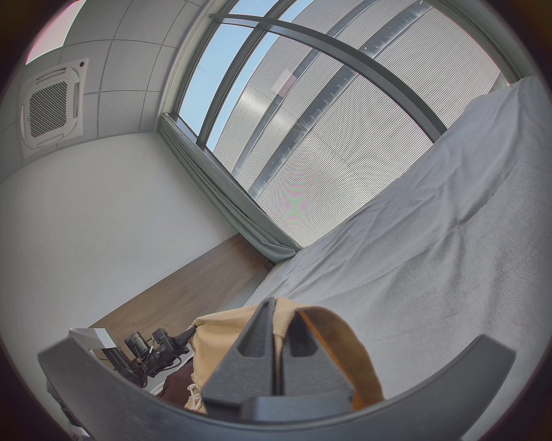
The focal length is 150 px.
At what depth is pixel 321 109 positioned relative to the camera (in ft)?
2.863

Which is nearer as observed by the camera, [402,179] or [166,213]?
[402,179]

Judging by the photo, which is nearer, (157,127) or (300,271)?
(300,271)

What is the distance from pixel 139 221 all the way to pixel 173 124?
1.341 meters

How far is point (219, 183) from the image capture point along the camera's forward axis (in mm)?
1316

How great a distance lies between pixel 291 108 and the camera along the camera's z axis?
3.161 ft

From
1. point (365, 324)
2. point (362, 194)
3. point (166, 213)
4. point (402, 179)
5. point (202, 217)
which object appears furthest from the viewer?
point (202, 217)

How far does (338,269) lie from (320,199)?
731 millimetres

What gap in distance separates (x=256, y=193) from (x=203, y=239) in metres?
0.623

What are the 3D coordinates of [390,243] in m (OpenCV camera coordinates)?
(0.297, 0.058, 0.324)

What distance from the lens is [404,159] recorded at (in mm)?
721

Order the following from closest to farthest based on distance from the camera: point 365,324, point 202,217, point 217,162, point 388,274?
point 365,324, point 388,274, point 202,217, point 217,162

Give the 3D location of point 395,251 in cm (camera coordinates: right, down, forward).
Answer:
(27.6, 7.1, 28.3)

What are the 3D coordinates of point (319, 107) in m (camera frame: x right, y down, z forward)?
(0.313, -0.805, 0.871)

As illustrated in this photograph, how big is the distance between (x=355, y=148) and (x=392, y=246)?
0.818 metres

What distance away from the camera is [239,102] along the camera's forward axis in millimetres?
1148

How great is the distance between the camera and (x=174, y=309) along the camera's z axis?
738 millimetres

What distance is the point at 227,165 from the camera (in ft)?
4.712

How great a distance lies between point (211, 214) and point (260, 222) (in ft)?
1.801

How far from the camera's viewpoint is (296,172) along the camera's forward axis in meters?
1.112

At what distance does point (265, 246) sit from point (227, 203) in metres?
0.519

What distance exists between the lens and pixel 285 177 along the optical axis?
3.832 feet

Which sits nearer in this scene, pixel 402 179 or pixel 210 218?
pixel 402 179
